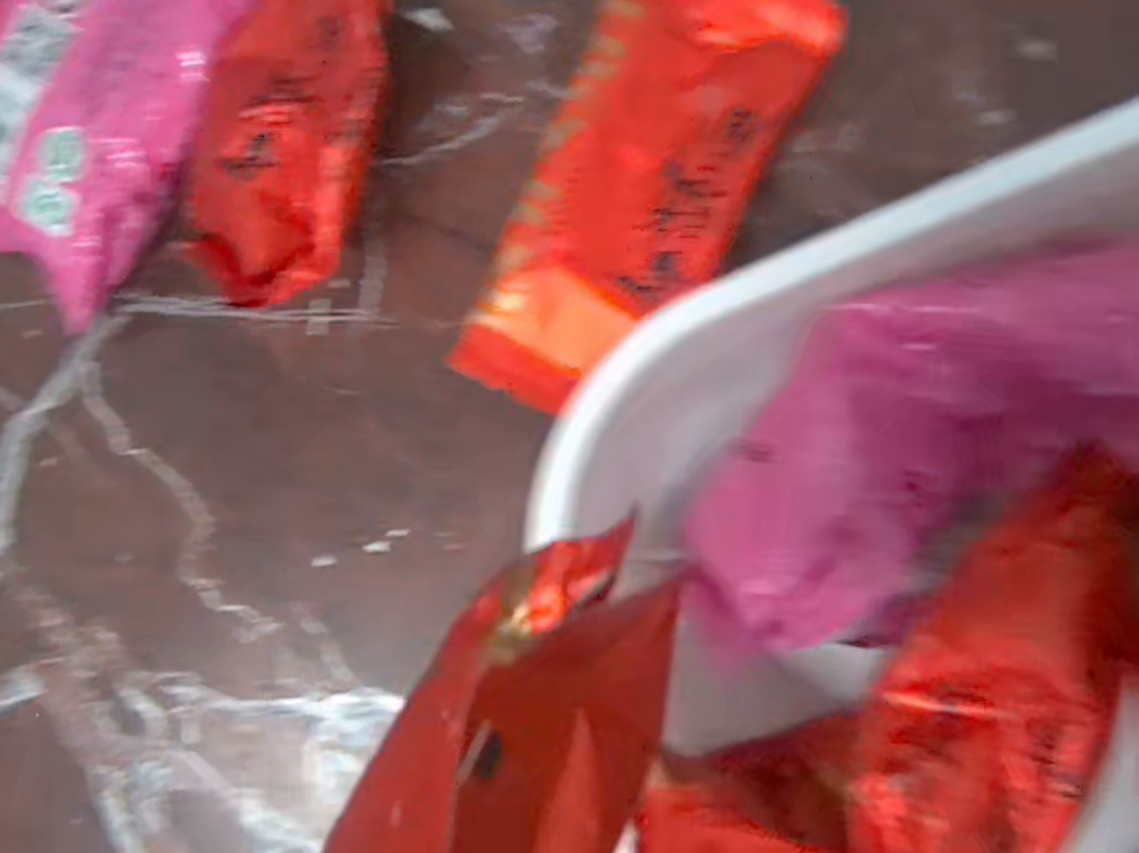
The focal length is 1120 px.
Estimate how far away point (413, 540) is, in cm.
28.8
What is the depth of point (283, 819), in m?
0.29
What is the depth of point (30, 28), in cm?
30.2
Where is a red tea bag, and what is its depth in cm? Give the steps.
Position in the image: (712, 47)
Opposite edges: (545, 147), (737, 226)
Span in the image = sqrt((737 - 545)^2 + (226 - 147)^2) = 208 px
True span ≈ 4.9 cm
Distance from the camera = focal length * true span / span in the image = 1120 * 4.9 / 208 = 26.4 cm
